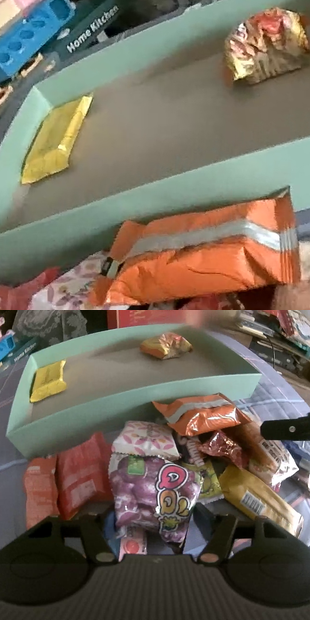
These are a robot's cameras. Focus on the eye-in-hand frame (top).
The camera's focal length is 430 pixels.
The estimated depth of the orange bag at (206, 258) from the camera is 21 centimeters.
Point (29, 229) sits 30 centimeters from the camera.
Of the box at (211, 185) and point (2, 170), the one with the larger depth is point (2, 170).
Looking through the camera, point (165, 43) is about 45 centimeters away.
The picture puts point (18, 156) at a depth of 46 centimeters.
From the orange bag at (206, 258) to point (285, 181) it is 7 centimeters.
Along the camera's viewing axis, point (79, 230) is 30 centimeters out.
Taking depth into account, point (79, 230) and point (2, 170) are 18 centimeters apart.
